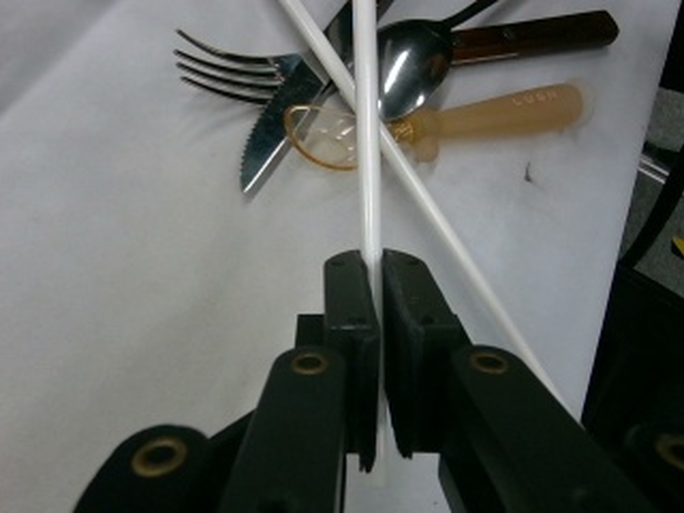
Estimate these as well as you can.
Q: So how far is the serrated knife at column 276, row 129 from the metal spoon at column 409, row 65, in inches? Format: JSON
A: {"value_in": 2.4}
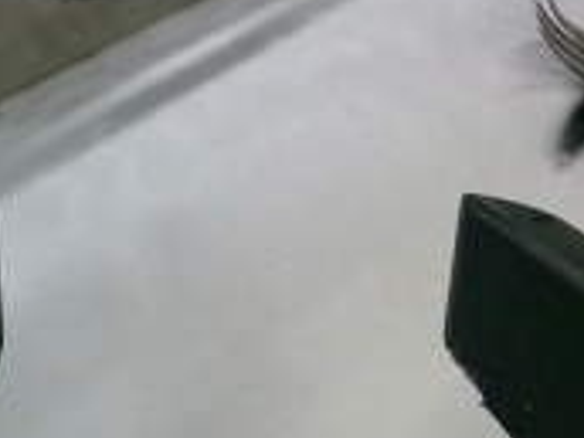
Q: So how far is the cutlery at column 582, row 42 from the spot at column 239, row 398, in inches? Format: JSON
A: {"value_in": 7.0}
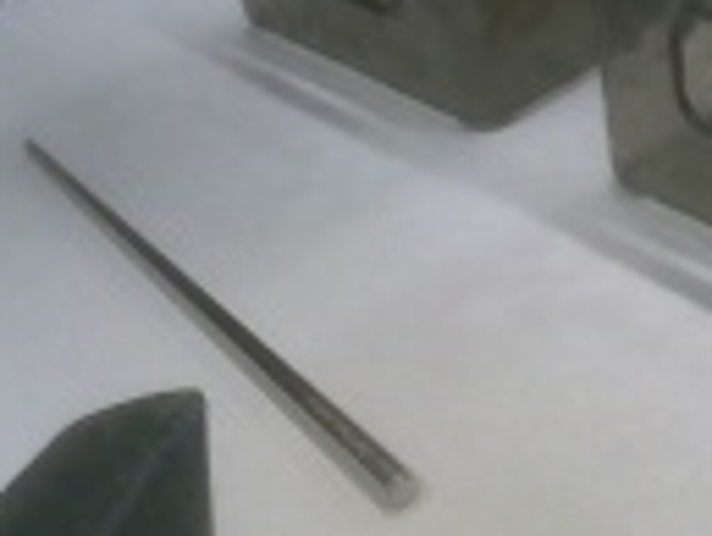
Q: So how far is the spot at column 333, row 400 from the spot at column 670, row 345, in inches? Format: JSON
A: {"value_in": 3.2}
